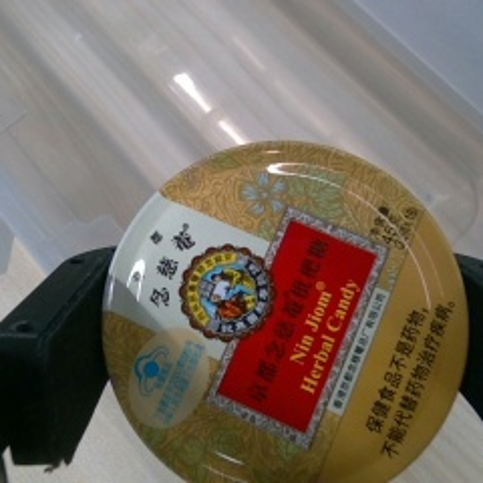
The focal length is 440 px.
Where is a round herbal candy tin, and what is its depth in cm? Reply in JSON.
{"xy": [286, 320], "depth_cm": 6.9}
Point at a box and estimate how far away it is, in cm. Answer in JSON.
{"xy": [57, 101], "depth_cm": 25.3}
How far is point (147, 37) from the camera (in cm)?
26.3
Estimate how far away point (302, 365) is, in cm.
6.9
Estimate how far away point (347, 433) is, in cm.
6.8
